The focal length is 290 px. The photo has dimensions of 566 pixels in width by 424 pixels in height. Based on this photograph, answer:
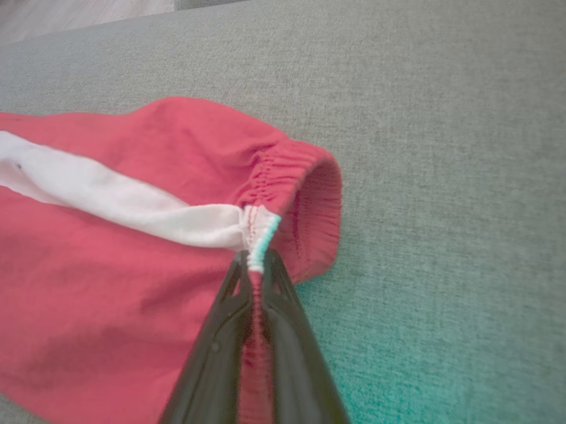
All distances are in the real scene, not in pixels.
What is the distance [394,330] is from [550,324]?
51mm

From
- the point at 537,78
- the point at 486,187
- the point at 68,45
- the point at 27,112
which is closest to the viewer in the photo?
the point at 486,187

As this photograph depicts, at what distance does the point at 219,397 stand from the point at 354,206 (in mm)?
96

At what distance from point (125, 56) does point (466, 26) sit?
0.24 meters

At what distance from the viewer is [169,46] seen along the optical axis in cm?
22.2

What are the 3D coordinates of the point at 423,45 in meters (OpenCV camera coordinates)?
(0.078, -0.094, 0.177)

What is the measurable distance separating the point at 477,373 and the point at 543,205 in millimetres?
71

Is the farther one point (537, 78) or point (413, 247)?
point (537, 78)

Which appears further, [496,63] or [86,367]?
[496,63]

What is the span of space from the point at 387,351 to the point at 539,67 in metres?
0.16

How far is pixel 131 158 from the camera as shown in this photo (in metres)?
0.12

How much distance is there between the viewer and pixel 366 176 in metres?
0.14

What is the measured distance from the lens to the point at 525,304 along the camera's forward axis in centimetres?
10.5

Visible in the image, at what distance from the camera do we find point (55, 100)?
0.21 m

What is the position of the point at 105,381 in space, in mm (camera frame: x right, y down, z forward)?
(-68, 65, 99)

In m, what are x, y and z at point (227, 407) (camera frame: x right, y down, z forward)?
(-0.011, 0.038, 0.052)

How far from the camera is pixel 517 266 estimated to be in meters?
0.11

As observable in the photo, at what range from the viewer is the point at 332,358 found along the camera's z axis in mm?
104

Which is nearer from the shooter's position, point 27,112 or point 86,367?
point 86,367

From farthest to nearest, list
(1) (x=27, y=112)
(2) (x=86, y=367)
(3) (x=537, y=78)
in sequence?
(1) (x=27, y=112), (3) (x=537, y=78), (2) (x=86, y=367)

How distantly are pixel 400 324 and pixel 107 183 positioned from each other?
0.424ft

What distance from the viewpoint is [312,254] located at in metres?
0.11

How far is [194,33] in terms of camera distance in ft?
0.75
